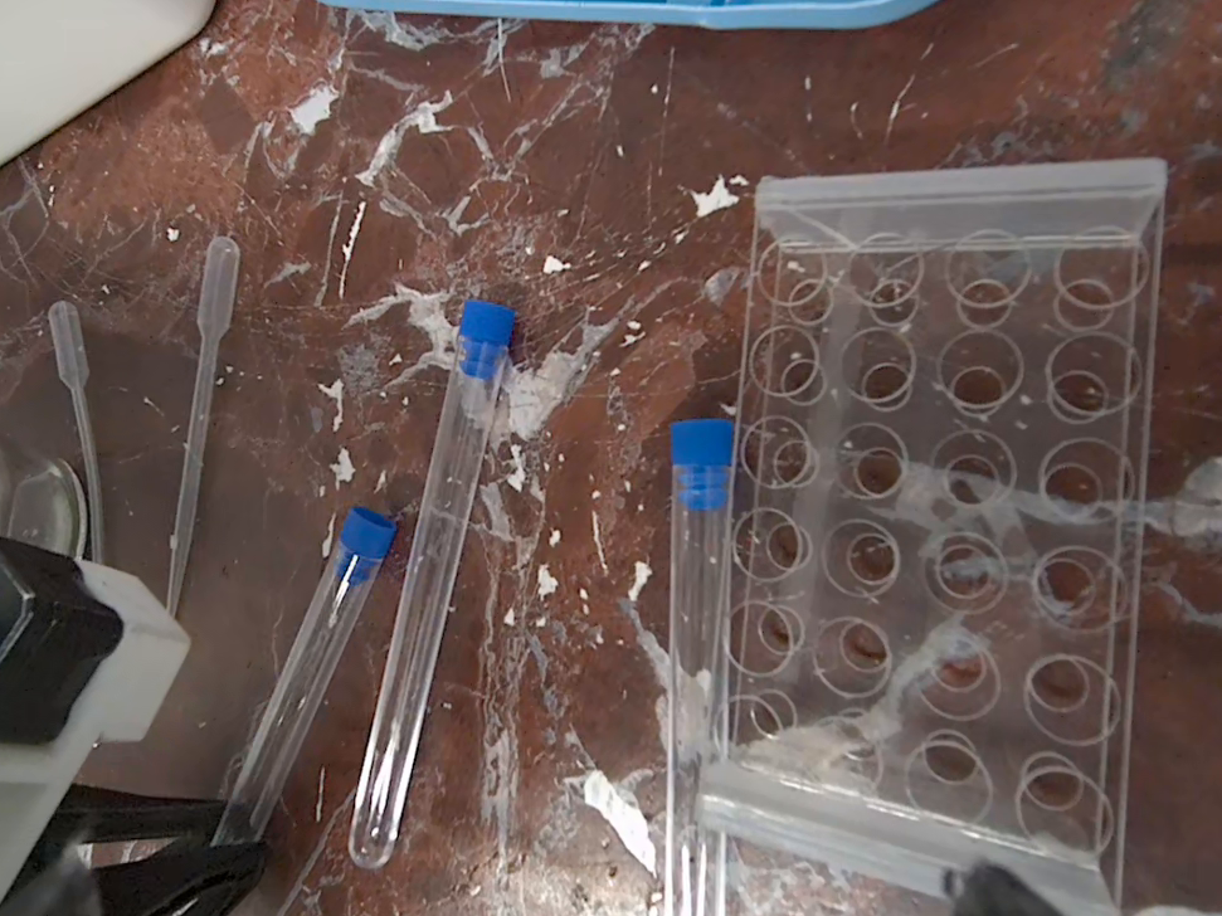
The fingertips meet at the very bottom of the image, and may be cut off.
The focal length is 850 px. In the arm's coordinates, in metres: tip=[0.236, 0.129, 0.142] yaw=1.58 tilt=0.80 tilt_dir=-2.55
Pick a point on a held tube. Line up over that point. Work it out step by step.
Held tube: at (310, 663)
Where the gripper would land: (769, 721)
Gap right in the picture: about -0.149 m
Gap up in the picture: about 0.006 m
Picture right, in the arm's axes = (cos(yaw), sin(yaw)) = (cos(1.58), sin(1.58)) = (-0.009, 1.000)
Picture up, in the arm's axes = (-sin(yaw), cos(yaw)) = (-1.000, -0.009)
Move = gap right * picture right + gap up * picture up = -0.149 * (-0.009, 1.000) + 0.006 * (-1.000, -0.009) = (-0.005, -0.149) m
Target = tip + move = (0.236, 0.129) + (-0.005, -0.149) = (0.231, -0.020) m
Distance to move = sqrt((-0.005)^2 + (-0.149)^2) = 0.149 m
Lined up already (within 0.02 m)? 0.149 >= 0.02, so no
